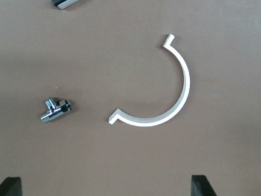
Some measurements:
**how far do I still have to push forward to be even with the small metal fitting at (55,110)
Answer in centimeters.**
Roughly 35.5 centimeters.

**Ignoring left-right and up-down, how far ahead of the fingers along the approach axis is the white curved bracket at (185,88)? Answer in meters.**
That'd be 0.353 meters.

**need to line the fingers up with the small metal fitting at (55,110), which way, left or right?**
For the small metal fitting at (55,110), it's left.

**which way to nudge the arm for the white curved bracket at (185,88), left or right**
My answer: right.

